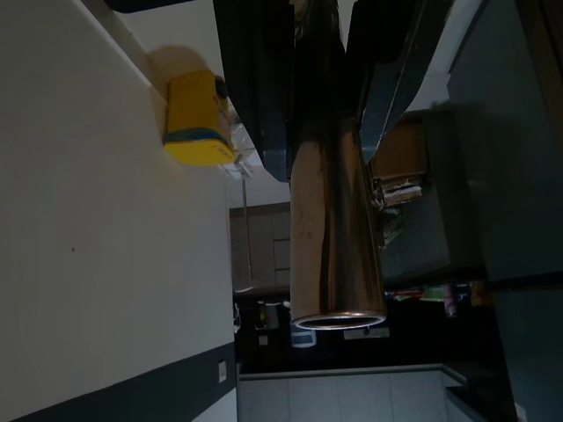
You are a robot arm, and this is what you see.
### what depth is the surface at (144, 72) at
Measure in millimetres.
About 1134 mm.

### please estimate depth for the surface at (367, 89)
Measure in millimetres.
I'd say 70 mm.

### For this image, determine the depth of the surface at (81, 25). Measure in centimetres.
Close to 86.8 cm.

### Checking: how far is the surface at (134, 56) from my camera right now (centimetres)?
It's 107.5 cm away.

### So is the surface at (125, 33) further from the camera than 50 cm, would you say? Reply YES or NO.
YES

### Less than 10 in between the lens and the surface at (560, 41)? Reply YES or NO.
NO

